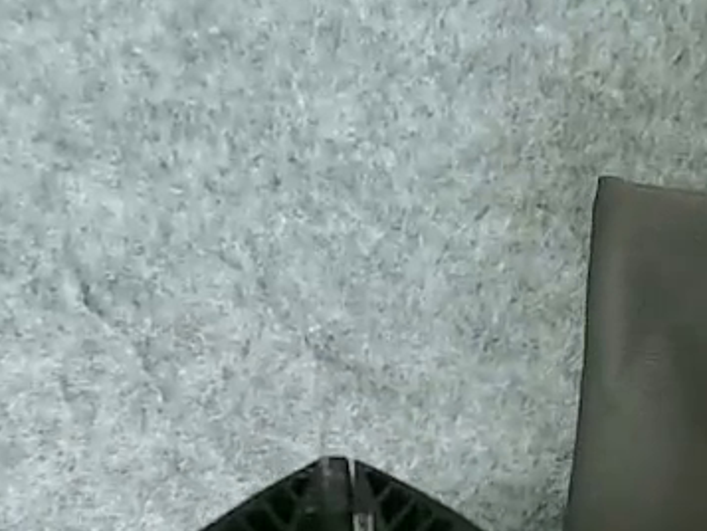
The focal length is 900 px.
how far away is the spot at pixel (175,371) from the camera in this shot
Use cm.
19.8 centimetres.
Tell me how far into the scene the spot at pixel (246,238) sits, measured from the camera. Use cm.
19.3 centimetres.
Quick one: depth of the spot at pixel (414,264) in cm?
19.5 centimetres.
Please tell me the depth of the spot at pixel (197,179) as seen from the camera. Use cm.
19.0 centimetres.
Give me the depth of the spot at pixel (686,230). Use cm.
19.3 centimetres.
